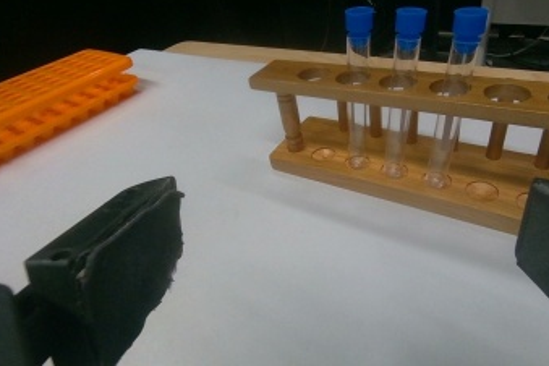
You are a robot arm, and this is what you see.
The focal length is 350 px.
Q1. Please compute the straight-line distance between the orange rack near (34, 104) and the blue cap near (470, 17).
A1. They're about 44.3 cm apart.

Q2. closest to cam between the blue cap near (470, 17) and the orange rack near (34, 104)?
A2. The closer one is the blue cap.

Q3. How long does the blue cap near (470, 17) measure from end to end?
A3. close to 2.1 cm

